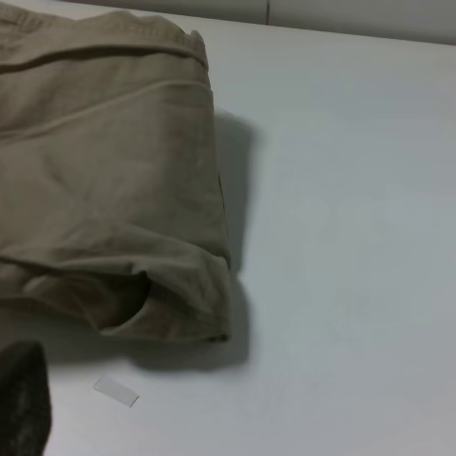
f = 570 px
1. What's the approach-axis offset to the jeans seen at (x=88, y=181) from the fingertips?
Around 271 millimeters.
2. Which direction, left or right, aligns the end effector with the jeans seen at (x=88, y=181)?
Left.
